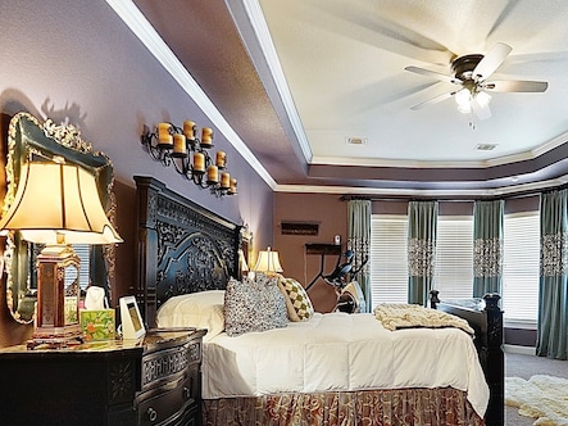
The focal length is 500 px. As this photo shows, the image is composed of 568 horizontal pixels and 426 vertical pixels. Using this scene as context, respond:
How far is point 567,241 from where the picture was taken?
22.5ft

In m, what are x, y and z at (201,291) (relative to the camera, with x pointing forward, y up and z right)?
(3.89, -0.62, -0.63)

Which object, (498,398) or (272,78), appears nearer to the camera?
(498,398)

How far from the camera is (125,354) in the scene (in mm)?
1764

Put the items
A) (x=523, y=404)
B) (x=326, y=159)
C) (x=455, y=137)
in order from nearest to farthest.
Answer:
(x=523, y=404) < (x=455, y=137) < (x=326, y=159)

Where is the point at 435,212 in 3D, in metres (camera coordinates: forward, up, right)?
(8.01, 0.01, 2.49)

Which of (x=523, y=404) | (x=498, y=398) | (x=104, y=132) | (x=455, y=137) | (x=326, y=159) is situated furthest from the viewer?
(x=326, y=159)

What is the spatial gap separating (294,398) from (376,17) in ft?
8.33

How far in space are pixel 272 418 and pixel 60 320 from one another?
1539 millimetres

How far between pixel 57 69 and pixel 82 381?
1.28 m

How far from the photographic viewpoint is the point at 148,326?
293cm

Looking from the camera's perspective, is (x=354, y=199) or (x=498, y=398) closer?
(x=498, y=398)

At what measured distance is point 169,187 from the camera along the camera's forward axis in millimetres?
3491

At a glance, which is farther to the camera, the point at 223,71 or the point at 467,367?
the point at 223,71

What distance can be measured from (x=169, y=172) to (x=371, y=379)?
193cm

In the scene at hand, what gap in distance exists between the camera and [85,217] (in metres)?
1.73

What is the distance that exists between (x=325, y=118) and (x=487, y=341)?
3221 millimetres

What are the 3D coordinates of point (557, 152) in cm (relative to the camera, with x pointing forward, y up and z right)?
(627, 79, 355)

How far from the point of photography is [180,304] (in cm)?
310

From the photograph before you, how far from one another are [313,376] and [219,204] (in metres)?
2.34

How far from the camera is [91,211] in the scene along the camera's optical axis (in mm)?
1769

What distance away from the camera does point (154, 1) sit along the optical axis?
2747mm

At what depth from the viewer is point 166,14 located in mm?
2878
